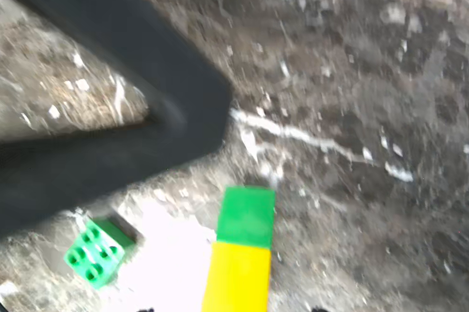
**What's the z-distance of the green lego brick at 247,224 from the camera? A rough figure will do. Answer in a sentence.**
Seen from the camera, the green lego brick at 247,224 lies at a depth of 7 inches.

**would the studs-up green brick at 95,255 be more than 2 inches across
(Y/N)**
N

